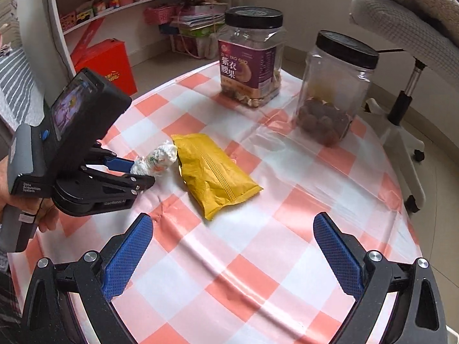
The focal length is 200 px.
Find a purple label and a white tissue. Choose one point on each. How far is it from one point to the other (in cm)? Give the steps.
Purple label: pixel (245, 68), depth ≈ 29.1 cm
White tissue: pixel (153, 164), depth ≈ 23.1 cm
Offset in the image plane ≈ 19.2 cm
Depth offset = 29.1 − 23.1 = 6.0 cm
Distance = √(offset in the image plane² + depth offset²) = √(19.2² + 6.0²) = 20.1 cm
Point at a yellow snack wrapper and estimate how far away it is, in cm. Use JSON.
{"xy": [217, 183], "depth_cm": 23.2}
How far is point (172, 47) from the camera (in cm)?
121.6
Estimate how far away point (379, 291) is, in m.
0.044
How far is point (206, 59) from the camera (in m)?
1.105
